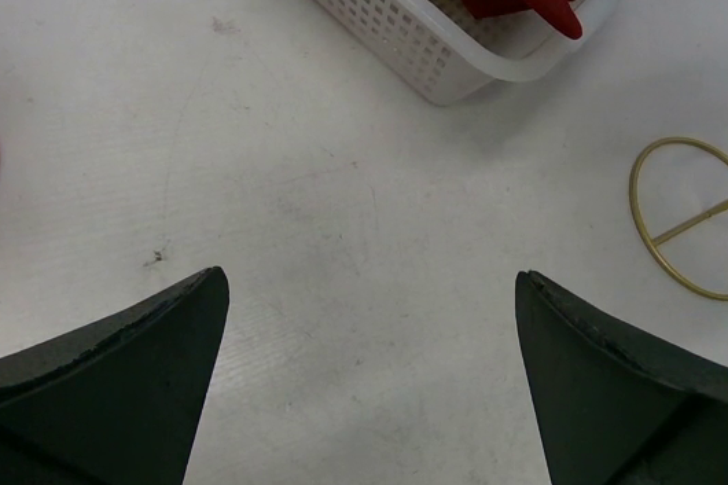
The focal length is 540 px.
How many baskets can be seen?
One basket
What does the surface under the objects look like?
A white, scuffed flat surface
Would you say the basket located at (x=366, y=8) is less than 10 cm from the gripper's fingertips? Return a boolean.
False
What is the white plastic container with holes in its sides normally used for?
It is normally used for holding and storing small items.
